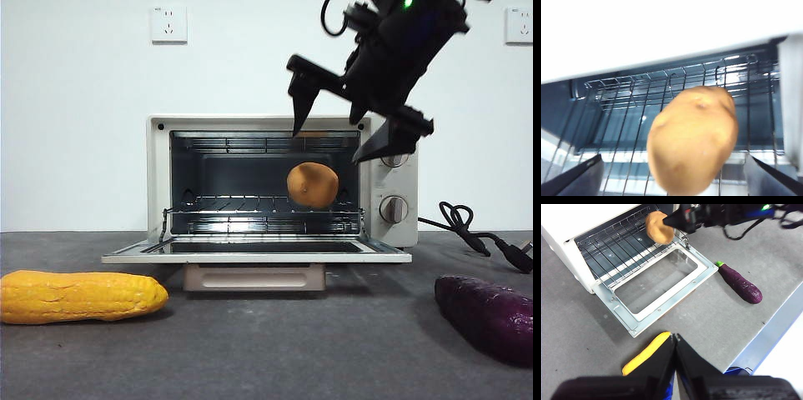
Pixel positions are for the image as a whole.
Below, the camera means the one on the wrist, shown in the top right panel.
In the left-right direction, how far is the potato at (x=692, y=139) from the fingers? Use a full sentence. Laterally, the potato at (x=692, y=139) lies away from the gripper tips by 1.2 centimeters right.
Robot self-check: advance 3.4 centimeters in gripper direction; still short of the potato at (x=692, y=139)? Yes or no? no
